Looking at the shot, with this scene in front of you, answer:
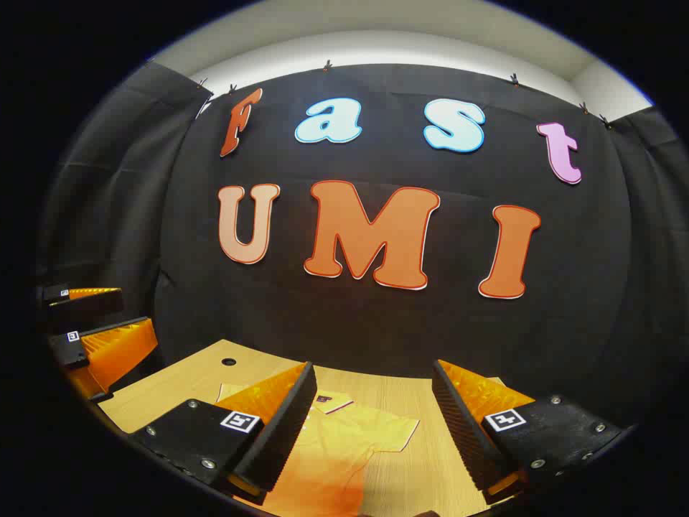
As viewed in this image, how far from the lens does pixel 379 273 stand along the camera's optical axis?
0.625 meters

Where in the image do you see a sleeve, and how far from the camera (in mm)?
[390,434], 380 mm

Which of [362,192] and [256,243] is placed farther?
[256,243]

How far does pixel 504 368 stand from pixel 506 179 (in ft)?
2.349

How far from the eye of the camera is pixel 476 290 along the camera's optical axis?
569mm

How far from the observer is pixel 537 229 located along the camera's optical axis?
49.7 cm

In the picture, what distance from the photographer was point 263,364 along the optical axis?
2.239 ft

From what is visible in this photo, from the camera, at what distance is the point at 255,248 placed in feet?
2.354

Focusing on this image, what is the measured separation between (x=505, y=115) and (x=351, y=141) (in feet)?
1.754

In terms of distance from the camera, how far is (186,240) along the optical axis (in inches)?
28.35

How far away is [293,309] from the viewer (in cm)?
71.0

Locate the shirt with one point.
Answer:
(333, 449)

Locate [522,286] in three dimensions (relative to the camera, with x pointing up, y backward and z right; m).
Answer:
(-0.093, -0.528, 0.523)

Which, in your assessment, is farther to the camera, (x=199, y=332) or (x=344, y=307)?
(x=199, y=332)

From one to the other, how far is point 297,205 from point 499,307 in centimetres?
69.5

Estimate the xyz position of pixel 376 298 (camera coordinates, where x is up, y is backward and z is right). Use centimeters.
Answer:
(-12.8, -63.8, 8.9)

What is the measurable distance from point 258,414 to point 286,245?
63.3cm

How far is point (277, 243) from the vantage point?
0.690m
